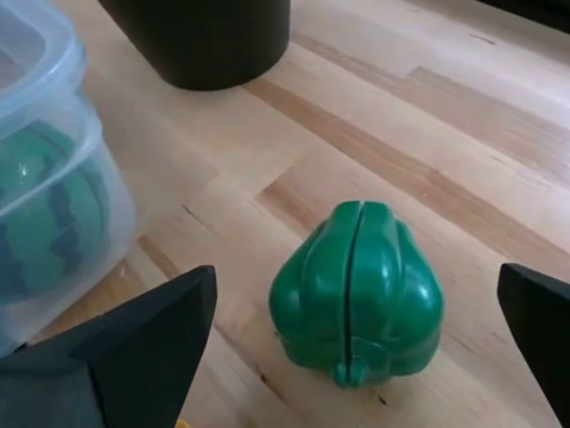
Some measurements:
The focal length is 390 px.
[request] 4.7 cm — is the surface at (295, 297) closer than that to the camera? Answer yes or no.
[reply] No.
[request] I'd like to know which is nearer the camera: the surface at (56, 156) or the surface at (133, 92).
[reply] The surface at (56, 156).
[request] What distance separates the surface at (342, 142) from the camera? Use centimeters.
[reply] 17.9 cm.
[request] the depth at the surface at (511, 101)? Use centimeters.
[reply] 17.6 cm.
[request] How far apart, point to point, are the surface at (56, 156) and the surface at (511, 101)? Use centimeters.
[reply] 18.7 cm.
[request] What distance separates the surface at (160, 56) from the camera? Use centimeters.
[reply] 19.7 cm.
